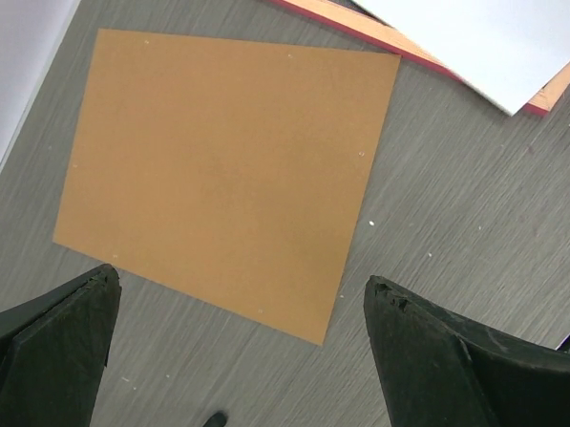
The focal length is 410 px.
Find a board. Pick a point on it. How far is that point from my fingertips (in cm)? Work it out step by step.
Where the fingertips would meet: at (241, 281), depth ≈ 14.9 cm
Board: at (227, 172), depth ≈ 48.0 cm
Ahead = object depth - fingertip depth = 48.0 - 14.9 = 33.1 cm
Right of the fingertips ≈ -2.3 cm
Down from the fingertips ≈ -8.5 cm
Straight-line distance = √(ahead² + right² + down²) = √(33.1² + (-2.3)² + (-8.5)²) = 34.3 cm
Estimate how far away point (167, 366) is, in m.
0.51
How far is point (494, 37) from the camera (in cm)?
37.2
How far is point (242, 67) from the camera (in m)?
0.48
